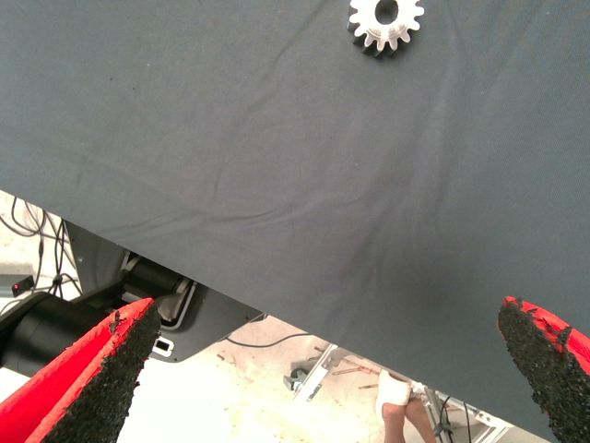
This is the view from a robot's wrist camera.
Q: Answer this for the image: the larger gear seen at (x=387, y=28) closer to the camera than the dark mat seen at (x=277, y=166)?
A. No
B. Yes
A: B
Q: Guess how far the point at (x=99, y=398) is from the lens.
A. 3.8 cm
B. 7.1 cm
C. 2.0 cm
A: B
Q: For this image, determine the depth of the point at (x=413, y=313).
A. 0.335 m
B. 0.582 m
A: A
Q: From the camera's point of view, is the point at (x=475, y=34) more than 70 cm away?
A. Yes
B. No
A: B
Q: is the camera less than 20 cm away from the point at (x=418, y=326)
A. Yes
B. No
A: B
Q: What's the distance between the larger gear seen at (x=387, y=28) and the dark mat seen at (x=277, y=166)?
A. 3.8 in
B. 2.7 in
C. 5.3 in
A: C
